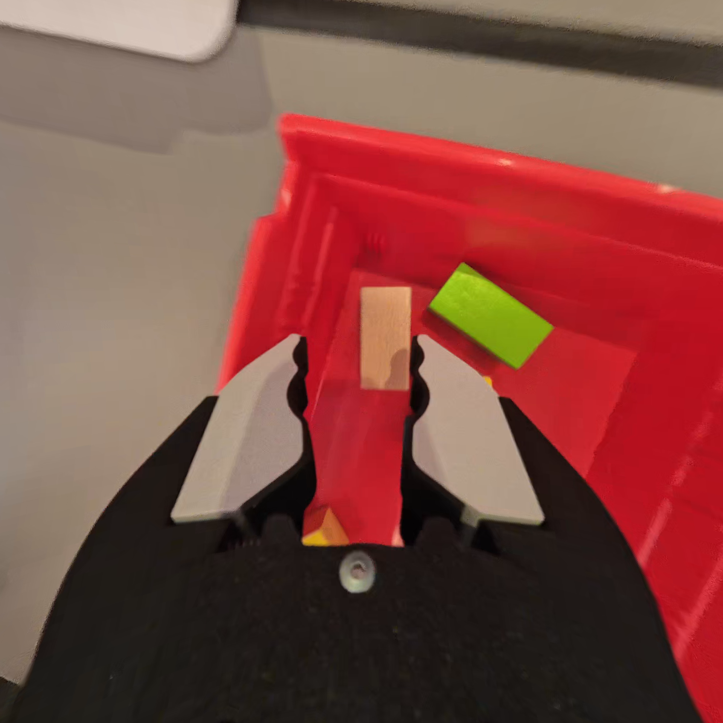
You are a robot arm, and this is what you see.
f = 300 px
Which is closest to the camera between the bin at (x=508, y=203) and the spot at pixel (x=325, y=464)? the bin at (x=508, y=203)
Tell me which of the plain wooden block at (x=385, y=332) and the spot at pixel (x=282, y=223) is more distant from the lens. the plain wooden block at (x=385, y=332)
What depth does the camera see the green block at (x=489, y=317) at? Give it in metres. approximately 0.166 m
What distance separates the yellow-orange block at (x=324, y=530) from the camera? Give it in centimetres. approximately 20.0 cm
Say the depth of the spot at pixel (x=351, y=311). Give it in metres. approximately 0.207 m
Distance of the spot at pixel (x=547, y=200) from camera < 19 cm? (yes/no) yes
